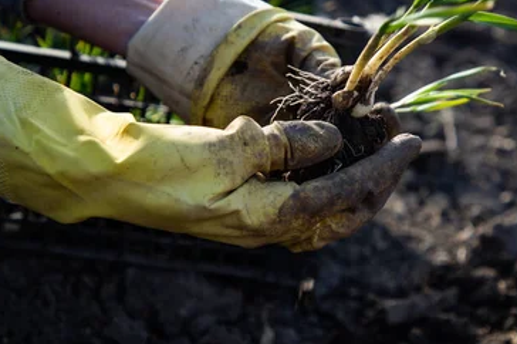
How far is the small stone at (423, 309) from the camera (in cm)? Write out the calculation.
Edge pixels: (383, 314), (457, 298)
True size ≈ 5.0 cm
Size in the image = √((457 - 383)² + (314 - 298)²) = 76 px
Focal length ≈ 2540 px
Depth = focal length · true size / size in the image = 2540 · 5.0 / 76 = 167.1 cm
